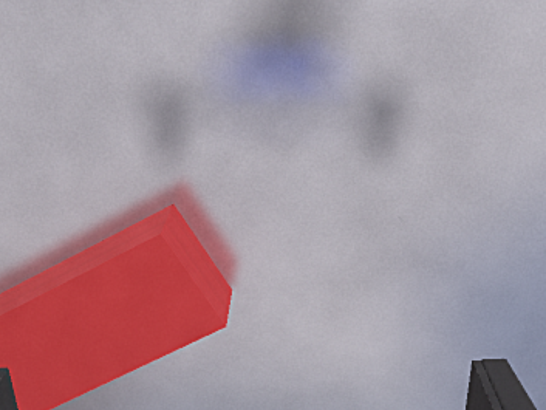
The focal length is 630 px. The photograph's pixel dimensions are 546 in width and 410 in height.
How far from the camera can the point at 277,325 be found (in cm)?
23.3

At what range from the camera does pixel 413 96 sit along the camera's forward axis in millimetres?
197

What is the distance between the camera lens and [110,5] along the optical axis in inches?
7.47

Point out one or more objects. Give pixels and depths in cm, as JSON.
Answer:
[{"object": "block", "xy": [75, 322], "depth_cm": 20.7}]

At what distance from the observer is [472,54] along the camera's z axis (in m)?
0.19

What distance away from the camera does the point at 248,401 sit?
24.8cm

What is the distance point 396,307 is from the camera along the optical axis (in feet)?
0.75

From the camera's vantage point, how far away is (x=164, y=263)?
0.649ft

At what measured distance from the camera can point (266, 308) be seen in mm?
230
